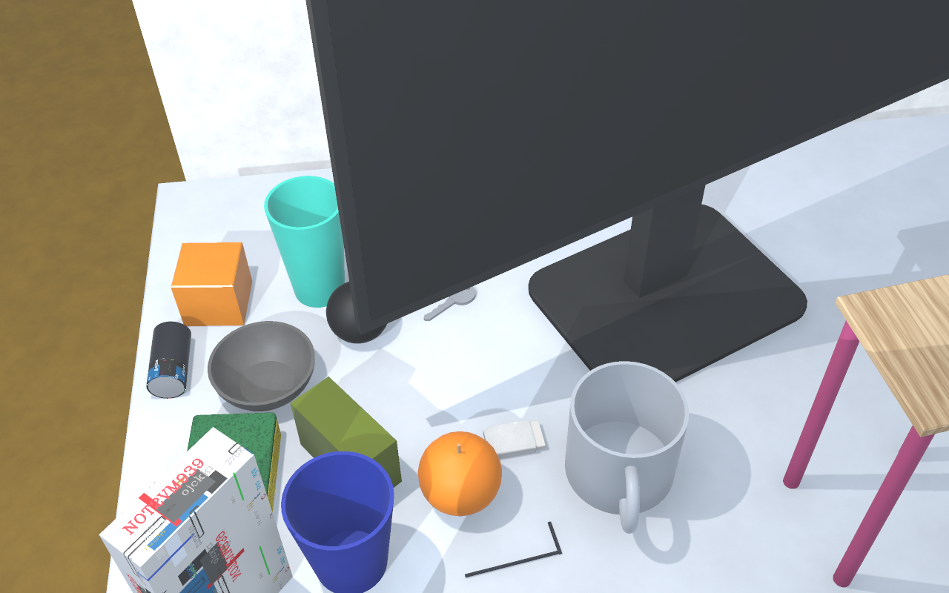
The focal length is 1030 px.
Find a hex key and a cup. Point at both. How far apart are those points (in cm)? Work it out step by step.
Hex key: at (523, 560), depth ≈ 79.0 cm
Cup: at (308, 244), depth ≈ 89.3 cm
Offset across the image ≈ 30.6 cm
Depth offset = 89.3 - 79.0 = 10.3 cm
Straight-line distance = √(offset across the image² + depth offset²) = √(30.6² + 10.3²) = 32.3 cm
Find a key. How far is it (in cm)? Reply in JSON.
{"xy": [453, 300], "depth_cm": 96.6}
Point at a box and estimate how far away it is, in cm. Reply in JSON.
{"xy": [202, 527], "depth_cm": 64.6}
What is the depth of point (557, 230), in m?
0.81
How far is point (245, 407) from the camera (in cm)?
85.8
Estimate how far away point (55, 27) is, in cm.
288.5
